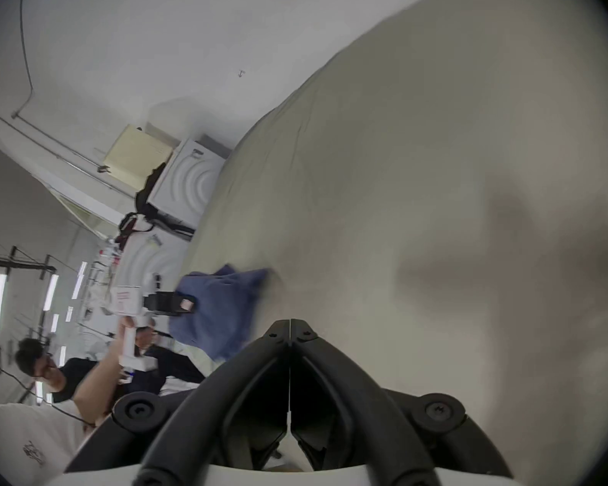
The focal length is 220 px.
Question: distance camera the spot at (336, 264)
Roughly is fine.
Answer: About 0.27 m

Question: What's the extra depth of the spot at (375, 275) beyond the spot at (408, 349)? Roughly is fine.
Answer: About 0.06 m

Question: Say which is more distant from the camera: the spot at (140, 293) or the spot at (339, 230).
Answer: The spot at (140, 293)

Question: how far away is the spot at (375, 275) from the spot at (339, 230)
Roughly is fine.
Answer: About 0.09 m

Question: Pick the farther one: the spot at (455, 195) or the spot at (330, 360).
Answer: The spot at (455, 195)

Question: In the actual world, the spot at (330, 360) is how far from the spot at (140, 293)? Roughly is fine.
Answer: About 0.42 m

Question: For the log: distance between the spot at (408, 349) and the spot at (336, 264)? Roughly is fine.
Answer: About 0.14 m

